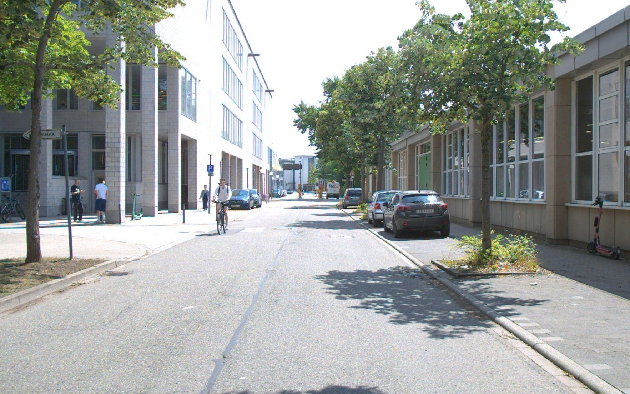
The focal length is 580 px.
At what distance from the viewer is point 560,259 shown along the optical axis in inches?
470

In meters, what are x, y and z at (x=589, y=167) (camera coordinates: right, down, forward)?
(7.11, -0.73, 14.77)

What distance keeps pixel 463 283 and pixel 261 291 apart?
3.35 m

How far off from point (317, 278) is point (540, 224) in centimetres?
941

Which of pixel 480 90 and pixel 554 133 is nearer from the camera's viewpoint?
pixel 480 90

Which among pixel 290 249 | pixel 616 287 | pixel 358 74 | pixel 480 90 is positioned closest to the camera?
pixel 616 287

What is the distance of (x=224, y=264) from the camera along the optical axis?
1217 cm

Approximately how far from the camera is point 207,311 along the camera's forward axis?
735 centimetres

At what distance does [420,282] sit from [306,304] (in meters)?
2.77

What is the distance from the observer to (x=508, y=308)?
7479 mm

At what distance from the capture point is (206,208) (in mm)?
38382

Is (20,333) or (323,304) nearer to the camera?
(20,333)

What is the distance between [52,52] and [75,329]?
818 cm

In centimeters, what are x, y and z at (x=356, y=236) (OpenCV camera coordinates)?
(139, 127, 1949)

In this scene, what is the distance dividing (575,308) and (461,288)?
1978mm

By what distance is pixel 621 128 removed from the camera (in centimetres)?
1248

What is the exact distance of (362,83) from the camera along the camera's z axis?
2844 centimetres

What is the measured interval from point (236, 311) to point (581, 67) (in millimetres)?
10425

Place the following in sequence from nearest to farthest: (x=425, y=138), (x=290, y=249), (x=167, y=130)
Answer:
(x=290, y=249), (x=425, y=138), (x=167, y=130)

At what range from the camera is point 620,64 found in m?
15.2

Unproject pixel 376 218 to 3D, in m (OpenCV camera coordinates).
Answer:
(2.55, 0.83, 24.00)

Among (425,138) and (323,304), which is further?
(425,138)

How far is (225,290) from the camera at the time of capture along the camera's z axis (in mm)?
8914
